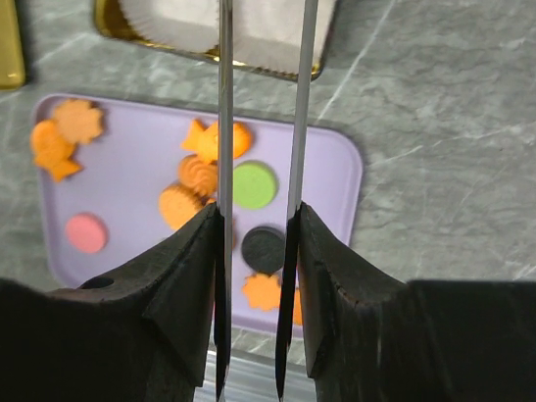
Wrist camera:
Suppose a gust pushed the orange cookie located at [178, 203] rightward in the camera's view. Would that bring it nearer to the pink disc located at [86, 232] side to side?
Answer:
No
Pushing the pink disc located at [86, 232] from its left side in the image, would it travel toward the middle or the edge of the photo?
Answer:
The middle
